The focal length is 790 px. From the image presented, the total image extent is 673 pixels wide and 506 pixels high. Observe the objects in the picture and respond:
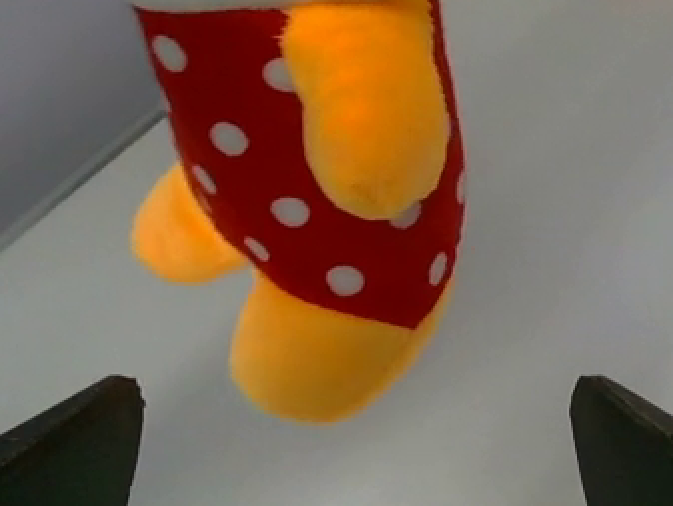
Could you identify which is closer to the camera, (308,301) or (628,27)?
(308,301)

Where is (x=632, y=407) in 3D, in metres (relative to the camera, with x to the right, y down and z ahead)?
(0.046, 0.024, 0.119)

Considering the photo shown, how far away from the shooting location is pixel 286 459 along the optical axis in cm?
39.4

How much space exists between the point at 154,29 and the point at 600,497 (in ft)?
0.39

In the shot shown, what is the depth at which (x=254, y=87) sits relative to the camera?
0.490ft

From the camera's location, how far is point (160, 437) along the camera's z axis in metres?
0.42

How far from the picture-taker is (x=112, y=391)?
13.2 centimetres

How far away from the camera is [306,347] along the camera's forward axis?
176mm

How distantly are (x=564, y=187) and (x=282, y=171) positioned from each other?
0.31m

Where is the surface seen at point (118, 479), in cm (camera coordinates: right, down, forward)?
(-3.7, 3.9, 13.5)

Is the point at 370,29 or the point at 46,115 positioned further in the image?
the point at 46,115

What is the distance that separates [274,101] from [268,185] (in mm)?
19

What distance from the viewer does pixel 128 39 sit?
599mm

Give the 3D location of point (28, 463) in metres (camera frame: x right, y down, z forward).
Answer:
(-0.039, 0.027, 0.100)

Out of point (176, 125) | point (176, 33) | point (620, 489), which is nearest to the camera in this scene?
point (620, 489)

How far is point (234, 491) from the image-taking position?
39.3 centimetres

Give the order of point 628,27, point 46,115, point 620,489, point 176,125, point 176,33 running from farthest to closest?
point 46,115
point 628,27
point 176,125
point 176,33
point 620,489

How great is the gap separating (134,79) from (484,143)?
0.30 metres

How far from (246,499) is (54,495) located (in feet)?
0.97

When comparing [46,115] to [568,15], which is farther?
[46,115]

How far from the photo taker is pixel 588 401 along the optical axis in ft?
0.45

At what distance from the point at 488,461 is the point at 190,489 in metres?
0.15

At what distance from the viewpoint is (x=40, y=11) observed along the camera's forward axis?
1.803 feet
